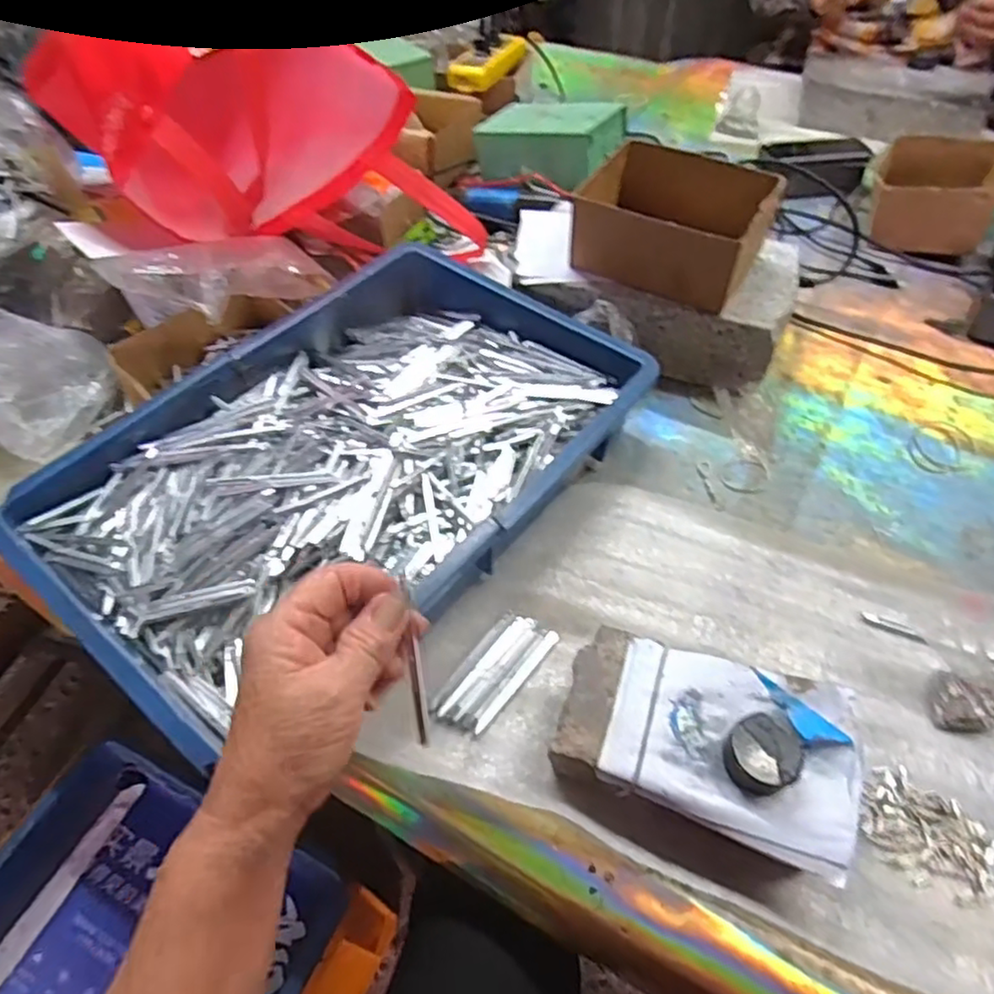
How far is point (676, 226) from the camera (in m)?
0.571
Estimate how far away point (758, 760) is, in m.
0.365
